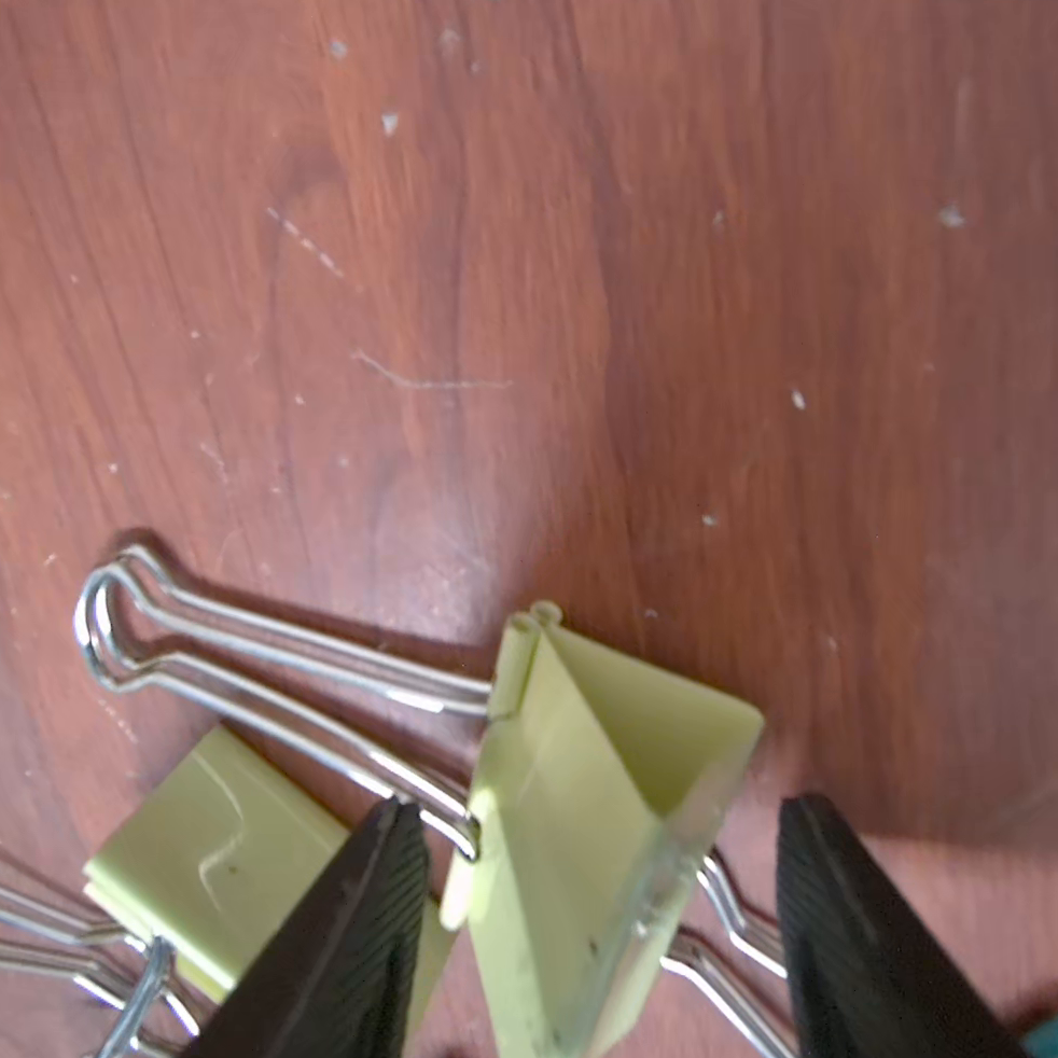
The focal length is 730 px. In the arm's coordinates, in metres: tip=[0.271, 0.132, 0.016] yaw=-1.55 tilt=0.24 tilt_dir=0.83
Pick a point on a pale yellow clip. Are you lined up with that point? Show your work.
Pale yellow clip: pixel (611, 736)
Going straight down, the gripper lands at: (612, 846)
Offset right in the image ≈ 0.001 m
Offset up in the image ≈ 0.023 m
Image right, in the arm's axes = (cos(yaw), sin(yaw)) = (cos(-1.55), sin(-1.55)) = (0.021, -1.000)
Image up, in the arm's axes = (-sin(yaw), cos(yaw)) = (1.000, 0.021)
Move = offset right × image right + offset up × image up = 0.001 × (0.021, -1.000) + 0.023 × (1.000, 0.021) = (0.023, -0.001) m
New position = tip + move = (0.271, 0.132) + (0.023, -0.001) = (0.294, 0.131) m
Length of the move = √(0.023² + (-0.001)²) = 0.023 m
Lined up (within 0.02 m)? 0.023 ≥ 0.02, so no
